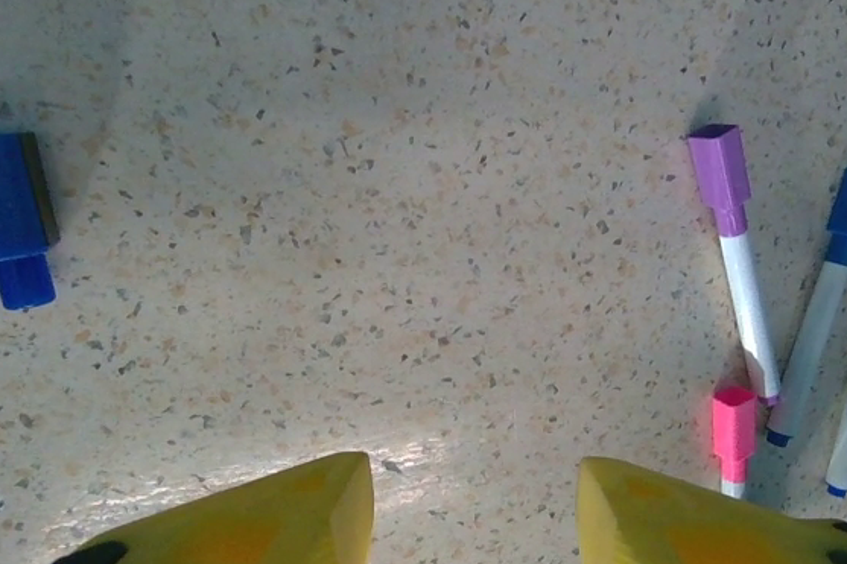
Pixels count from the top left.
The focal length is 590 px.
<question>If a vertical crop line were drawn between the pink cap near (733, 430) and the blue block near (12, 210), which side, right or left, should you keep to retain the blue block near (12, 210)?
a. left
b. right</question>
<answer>a</answer>
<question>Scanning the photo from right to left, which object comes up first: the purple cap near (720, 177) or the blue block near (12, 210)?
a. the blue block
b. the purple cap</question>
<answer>b</answer>
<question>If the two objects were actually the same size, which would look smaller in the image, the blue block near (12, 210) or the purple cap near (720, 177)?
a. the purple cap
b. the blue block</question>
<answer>a</answer>
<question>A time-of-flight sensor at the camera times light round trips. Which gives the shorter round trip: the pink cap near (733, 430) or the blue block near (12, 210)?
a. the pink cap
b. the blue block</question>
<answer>b</answer>
